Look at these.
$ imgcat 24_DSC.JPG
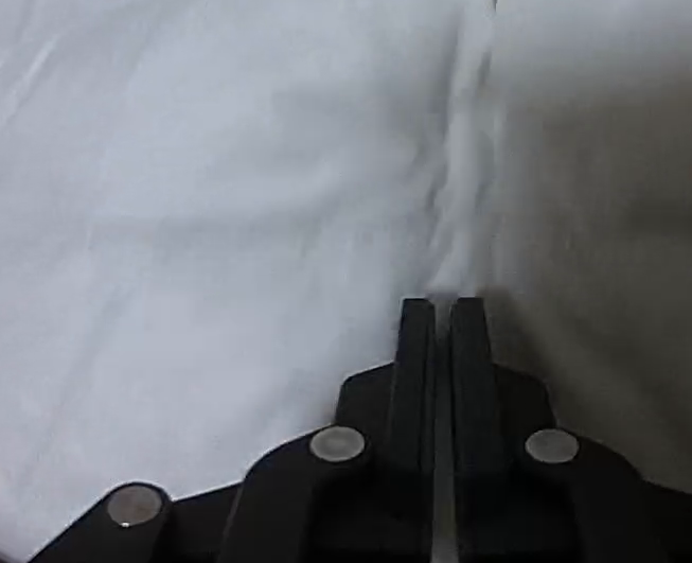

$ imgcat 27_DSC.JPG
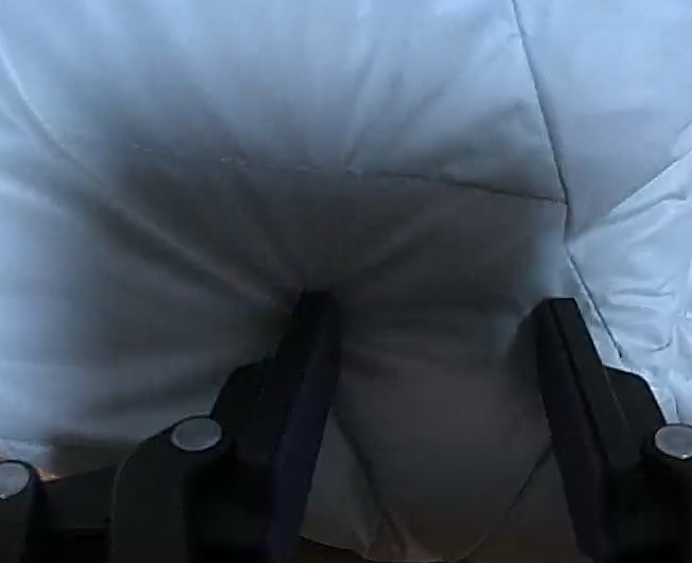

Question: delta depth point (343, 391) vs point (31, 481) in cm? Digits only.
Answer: 4.4

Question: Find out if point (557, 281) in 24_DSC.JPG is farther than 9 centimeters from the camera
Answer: Yep.

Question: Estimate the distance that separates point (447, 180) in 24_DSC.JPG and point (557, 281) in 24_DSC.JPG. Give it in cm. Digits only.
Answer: 2.9

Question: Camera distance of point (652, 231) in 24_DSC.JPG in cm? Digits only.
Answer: 11.0

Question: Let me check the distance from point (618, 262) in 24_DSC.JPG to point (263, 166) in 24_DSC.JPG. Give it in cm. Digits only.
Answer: 7.2

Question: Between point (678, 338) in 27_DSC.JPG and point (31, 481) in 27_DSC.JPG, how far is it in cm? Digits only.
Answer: 12.4

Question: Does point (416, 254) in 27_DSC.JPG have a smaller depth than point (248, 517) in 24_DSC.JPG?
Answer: Nope.

